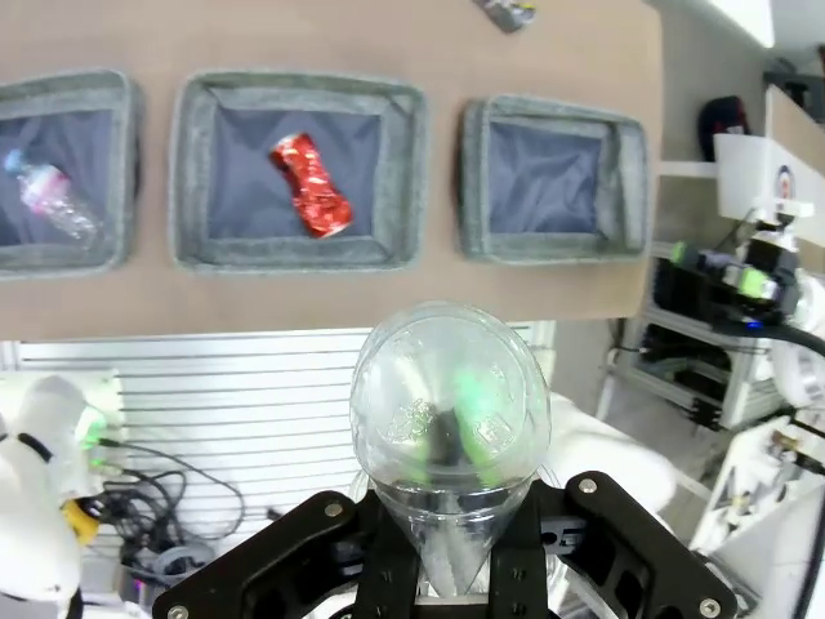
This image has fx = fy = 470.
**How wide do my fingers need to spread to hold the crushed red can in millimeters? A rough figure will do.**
46 millimetres

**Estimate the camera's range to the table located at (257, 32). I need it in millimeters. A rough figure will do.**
477 millimetres

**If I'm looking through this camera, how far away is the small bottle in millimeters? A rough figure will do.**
399 millimetres

